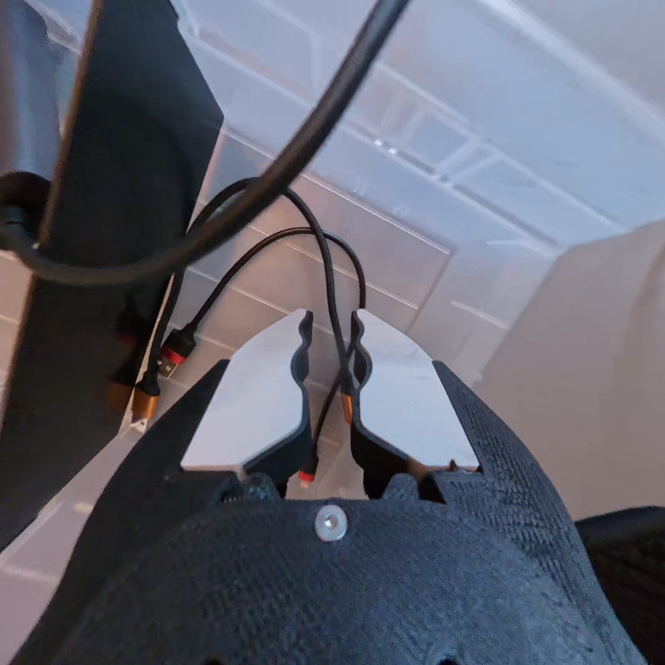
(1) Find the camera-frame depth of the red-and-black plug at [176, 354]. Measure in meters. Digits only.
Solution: 0.155
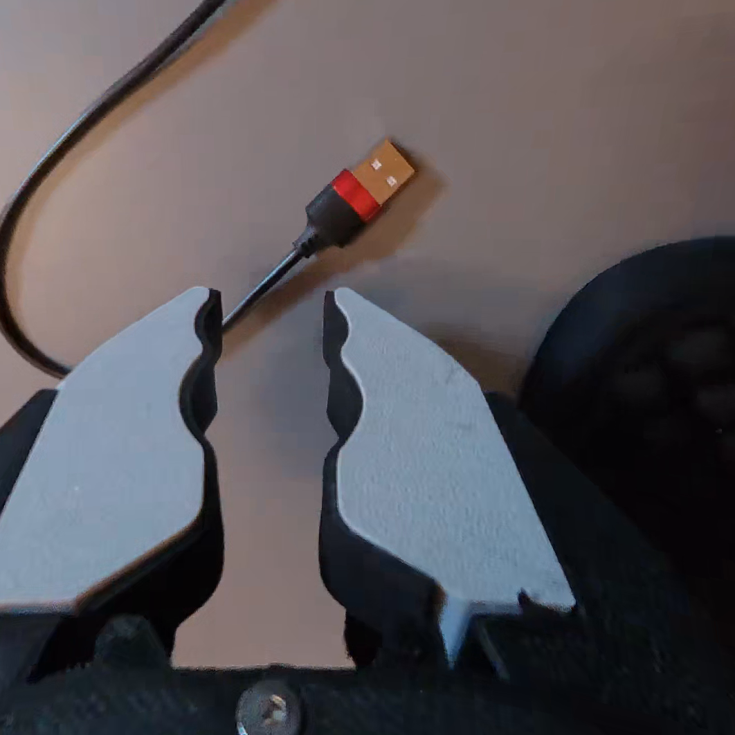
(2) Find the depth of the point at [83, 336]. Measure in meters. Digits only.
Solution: 0.158
